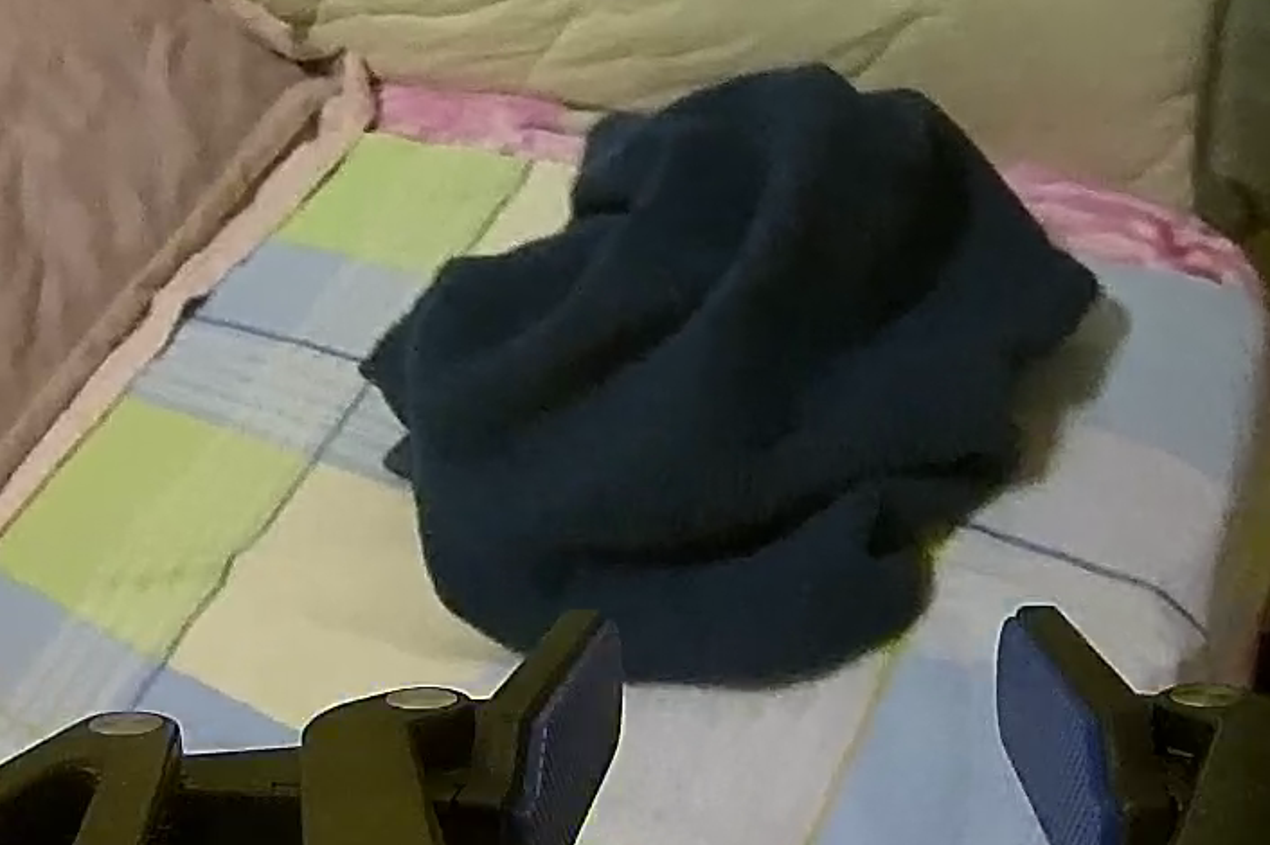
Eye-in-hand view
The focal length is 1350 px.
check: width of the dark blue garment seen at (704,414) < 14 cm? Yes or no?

no

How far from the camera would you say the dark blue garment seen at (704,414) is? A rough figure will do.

The depth is 57 cm.

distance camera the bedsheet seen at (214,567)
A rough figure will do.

64 cm from the camera.

